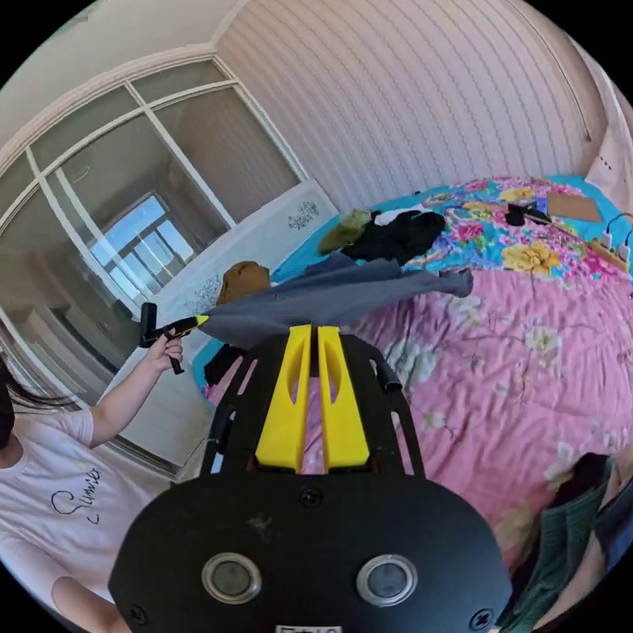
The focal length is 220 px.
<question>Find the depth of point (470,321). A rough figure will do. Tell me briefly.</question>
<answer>Point (470,321) lies at roughly 46 cm from the camera.</answer>
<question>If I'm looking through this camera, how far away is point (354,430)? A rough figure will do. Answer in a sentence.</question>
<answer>The distance from the camera to point (354,430) comes out to 6 cm.</answer>
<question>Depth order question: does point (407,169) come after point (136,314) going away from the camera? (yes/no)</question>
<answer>Yes</answer>
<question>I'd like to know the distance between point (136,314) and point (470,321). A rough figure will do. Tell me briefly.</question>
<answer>From point (136,314) to point (470,321) it is 158 cm.</answer>
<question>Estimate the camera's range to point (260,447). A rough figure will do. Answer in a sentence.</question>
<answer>Relative to the camera, point (260,447) sits at a depth of 6 cm.</answer>
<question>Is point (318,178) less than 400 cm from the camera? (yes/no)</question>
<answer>Yes</answer>
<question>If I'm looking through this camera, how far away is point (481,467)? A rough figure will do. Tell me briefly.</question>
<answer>Looking through the camera, point (481,467) is about 25 cm away.</answer>
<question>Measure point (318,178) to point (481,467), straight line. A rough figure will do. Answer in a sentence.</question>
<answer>Measured in 3D, the distance from point (318,178) to point (481,467) is 216 cm.</answer>
